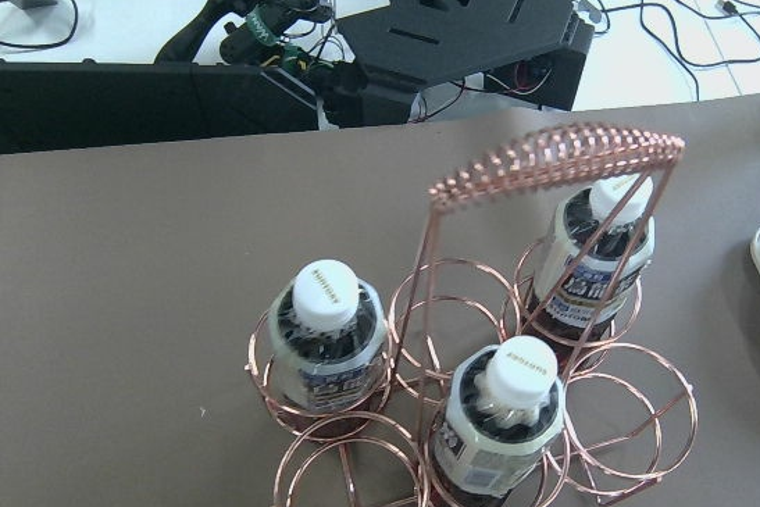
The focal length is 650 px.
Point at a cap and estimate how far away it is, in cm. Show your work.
Pixel: (325, 285)
Edges: (325, 260), (325, 331)
Span in pixels = 331 - 260 = 71 px
Real span ≈ 3.4 cm
Depth = focal length * real span / span in pixels = 650 * 3.4 / 71 = 31.1 cm
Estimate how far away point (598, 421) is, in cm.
51.4
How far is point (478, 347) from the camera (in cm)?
53.3
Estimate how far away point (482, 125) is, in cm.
63.4
